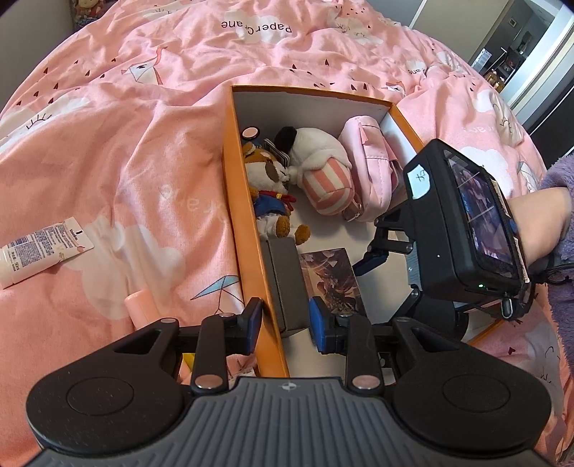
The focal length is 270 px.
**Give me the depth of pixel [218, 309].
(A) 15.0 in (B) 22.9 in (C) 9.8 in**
(C)

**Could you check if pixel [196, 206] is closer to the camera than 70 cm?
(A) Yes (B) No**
(A)

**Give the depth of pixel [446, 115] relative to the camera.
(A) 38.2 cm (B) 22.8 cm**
(A)

